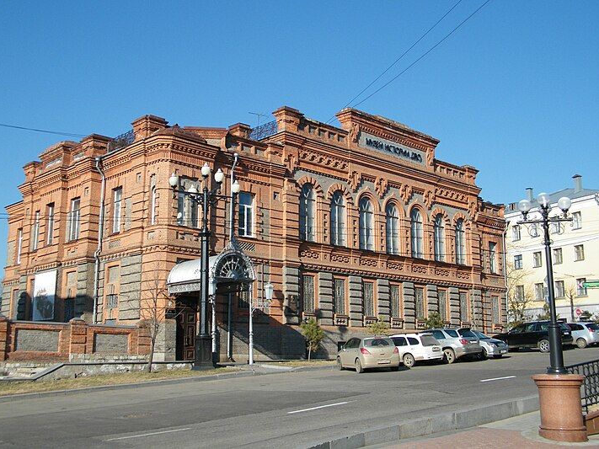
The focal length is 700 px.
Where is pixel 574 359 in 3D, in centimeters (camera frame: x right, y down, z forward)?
(1196, 585, 3040)

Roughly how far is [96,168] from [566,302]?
2059 inches

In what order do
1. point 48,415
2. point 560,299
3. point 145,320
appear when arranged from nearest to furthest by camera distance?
point 48,415
point 145,320
point 560,299

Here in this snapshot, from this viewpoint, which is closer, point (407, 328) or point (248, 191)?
point (248, 191)

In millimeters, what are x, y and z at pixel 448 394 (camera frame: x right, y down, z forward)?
(3947, 4504, 18570)

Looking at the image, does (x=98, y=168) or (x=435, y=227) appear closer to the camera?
(x=98, y=168)

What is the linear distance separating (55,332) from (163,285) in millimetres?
5077

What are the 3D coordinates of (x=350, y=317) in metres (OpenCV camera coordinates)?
(2.97, 5.36, 40.63)

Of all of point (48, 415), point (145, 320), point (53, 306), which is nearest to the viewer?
point (48, 415)

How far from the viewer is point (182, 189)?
33308mm

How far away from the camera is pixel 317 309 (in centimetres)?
3896

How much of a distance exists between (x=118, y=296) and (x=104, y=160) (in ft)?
24.4

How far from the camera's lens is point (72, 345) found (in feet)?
97.2

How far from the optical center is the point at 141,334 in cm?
3146

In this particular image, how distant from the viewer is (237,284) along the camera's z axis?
32.8 metres

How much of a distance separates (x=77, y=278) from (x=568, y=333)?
88.8 ft

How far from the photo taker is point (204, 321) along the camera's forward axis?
86.6 feet

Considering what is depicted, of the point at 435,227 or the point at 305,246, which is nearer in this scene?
the point at 305,246

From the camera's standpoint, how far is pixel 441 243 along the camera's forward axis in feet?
161

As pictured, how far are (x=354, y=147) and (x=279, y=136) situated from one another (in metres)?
6.16

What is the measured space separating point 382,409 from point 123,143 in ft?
84.6

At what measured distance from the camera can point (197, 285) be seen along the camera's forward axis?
99.8 ft

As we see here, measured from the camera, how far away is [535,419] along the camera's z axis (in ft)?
49.0
